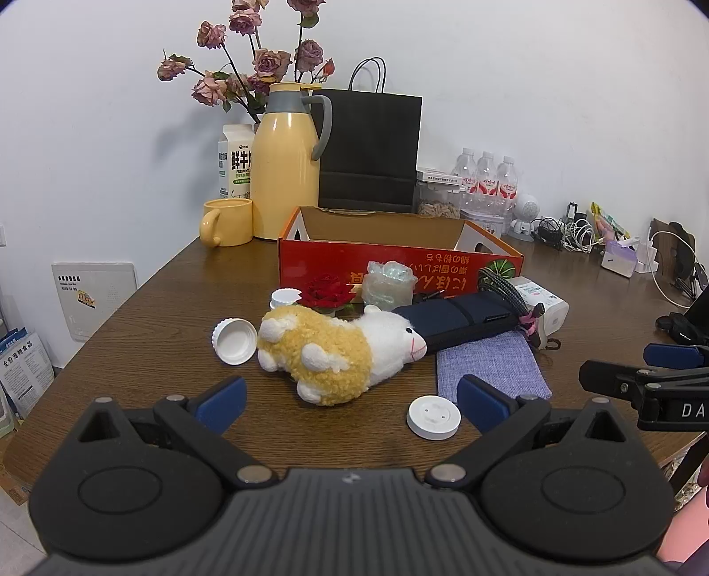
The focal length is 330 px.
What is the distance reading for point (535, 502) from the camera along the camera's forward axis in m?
0.045

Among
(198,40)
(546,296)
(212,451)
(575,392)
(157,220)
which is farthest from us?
(157,220)

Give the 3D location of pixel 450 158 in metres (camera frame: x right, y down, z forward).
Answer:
(0.267, -0.374, 0.817)

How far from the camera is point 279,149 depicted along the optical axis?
1.809 feet

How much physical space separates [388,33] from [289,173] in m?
0.513

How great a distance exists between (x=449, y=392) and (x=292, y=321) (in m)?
0.139

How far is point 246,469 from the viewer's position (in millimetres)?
61

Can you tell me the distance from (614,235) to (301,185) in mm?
973

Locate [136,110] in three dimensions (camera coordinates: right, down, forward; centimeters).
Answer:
(-62.2, -53.5, 68.8)

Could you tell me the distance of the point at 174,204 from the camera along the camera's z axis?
82.1 cm

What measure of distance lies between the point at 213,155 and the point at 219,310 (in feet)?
1.993

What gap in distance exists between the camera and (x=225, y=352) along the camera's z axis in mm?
270

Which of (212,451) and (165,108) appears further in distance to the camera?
(165,108)

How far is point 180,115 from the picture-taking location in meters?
0.716

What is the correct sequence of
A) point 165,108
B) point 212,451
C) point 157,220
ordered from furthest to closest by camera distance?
1. point 157,220
2. point 165,108
3. point 212,451

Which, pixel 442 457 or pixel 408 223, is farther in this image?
pixel 408 223

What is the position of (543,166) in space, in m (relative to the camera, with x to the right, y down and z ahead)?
(0.577, -0.391, 0.826)

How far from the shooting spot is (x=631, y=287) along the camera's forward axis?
576mm

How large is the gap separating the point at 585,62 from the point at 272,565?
49.96 inches

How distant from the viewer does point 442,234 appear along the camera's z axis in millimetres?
621

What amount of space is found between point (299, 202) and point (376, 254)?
10.87 inches

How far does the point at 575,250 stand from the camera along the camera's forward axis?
81.4cm

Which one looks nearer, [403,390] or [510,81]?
[403,390]
